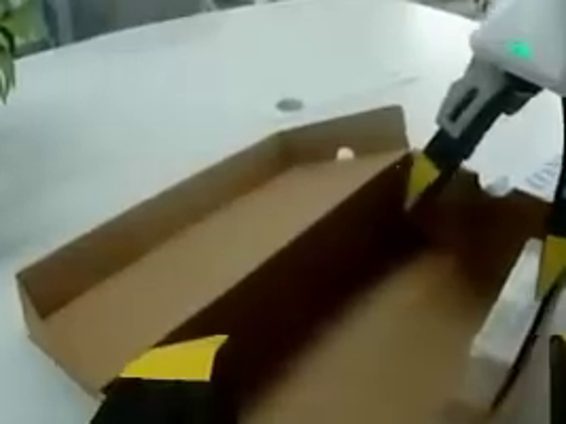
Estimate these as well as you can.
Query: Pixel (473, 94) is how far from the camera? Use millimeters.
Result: 247 millimeters
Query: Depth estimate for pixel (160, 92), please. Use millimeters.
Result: 674 millimeters
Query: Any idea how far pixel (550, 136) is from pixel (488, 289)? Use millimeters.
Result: 326 millimeters
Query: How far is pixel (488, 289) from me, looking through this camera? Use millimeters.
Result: 335 millimeters
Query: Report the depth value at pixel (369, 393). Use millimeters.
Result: 278 millimeters
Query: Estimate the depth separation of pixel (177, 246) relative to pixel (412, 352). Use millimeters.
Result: 60 millimeters
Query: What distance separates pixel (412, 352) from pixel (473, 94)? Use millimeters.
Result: 182 millimeters
